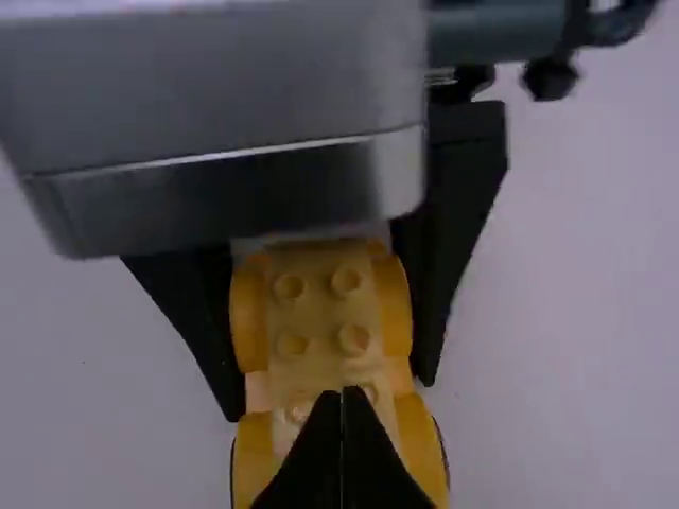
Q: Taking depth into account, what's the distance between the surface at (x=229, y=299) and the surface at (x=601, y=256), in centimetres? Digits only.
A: 15.3
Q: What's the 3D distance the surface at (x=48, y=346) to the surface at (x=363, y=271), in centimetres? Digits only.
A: 12.2
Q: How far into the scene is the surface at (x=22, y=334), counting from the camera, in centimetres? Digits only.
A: 15.3
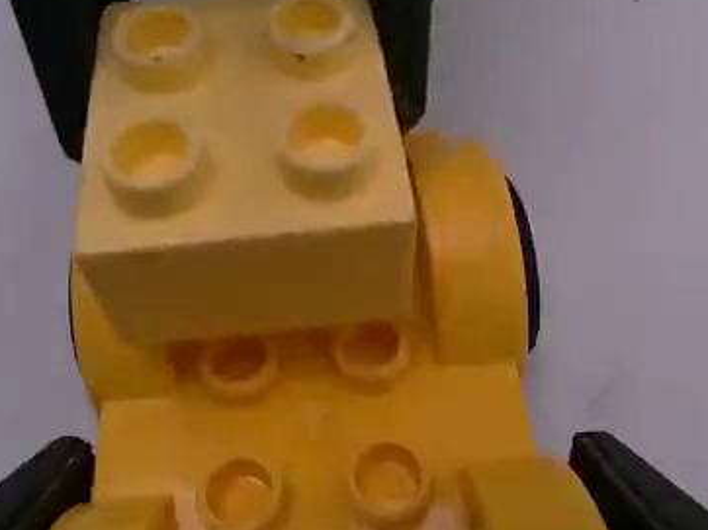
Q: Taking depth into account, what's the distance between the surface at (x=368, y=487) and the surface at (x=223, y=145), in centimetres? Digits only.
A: 4.1
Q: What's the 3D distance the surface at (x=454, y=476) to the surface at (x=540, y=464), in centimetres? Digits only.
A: 1.0
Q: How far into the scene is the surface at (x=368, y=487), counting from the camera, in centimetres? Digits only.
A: 8.8
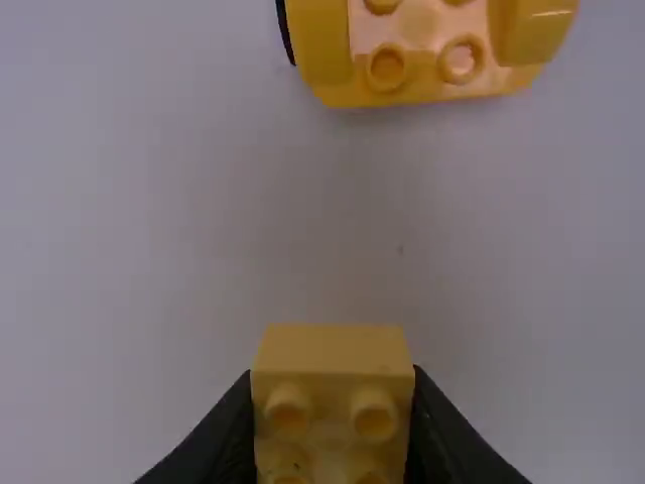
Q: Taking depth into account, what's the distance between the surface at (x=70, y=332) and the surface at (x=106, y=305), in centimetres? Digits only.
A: 2.1
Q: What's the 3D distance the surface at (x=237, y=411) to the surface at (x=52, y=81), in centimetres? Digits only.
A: 11.1
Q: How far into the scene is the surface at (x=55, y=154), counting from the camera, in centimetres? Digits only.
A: 12.2
